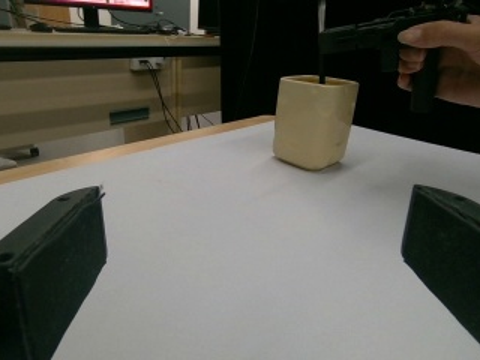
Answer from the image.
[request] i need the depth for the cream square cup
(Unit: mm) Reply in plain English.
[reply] The camera is 385 millimeters from the cream square cup.
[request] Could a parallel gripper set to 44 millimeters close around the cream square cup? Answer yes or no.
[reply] No.
